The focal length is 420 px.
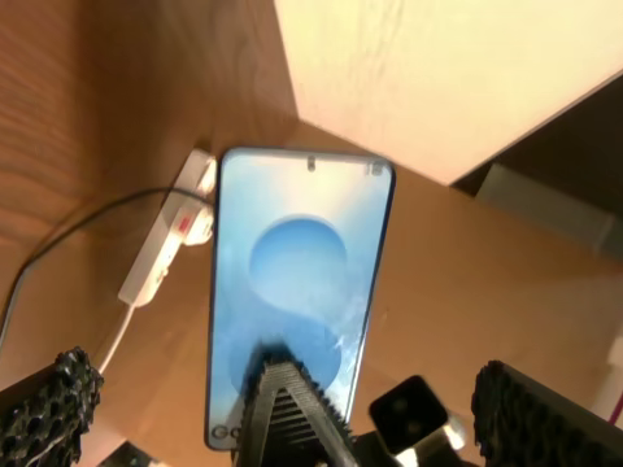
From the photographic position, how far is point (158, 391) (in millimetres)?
910

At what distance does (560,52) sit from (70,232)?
18.03 inches

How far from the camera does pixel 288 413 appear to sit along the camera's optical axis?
197 mm

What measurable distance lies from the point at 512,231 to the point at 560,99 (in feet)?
1.548

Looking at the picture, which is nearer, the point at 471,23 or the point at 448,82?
the point at 471,23

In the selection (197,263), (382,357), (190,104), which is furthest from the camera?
(382,357)

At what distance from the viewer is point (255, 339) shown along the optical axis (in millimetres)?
193

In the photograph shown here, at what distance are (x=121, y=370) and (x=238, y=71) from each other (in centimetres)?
47.5

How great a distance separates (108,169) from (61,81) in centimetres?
10.6

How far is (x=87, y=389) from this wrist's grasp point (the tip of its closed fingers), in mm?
46

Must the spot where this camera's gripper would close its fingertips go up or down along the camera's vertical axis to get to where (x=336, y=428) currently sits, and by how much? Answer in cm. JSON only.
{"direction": "down", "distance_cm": 6.1}

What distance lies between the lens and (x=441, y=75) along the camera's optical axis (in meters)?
0.512

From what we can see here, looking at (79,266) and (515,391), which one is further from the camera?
(79,266)

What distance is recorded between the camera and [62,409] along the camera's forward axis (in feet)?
0.282

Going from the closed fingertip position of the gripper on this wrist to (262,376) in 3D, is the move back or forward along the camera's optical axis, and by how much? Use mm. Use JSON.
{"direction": "forward", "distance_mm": 96}

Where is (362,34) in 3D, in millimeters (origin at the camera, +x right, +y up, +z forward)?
(60, 237, 505)

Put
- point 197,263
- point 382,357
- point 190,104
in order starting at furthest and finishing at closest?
point 382,357 → point 197,263 → point 190,104

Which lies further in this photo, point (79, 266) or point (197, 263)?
point (197, 263)

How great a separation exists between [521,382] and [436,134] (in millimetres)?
643

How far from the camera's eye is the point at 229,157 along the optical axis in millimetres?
163

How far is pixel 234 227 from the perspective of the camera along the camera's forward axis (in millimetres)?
174

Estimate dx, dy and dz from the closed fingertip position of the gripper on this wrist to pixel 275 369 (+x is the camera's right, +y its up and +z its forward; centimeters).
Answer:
(-1.0, -2.8, 9.7)

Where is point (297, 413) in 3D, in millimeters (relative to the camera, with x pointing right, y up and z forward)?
(-7, -85, 198)

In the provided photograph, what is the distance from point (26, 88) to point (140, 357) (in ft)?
1.812

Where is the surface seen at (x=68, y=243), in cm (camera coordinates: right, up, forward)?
(-21.4, -0.8, 35.6)

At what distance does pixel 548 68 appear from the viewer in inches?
16.21

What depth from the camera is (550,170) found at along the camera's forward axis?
0.832 m
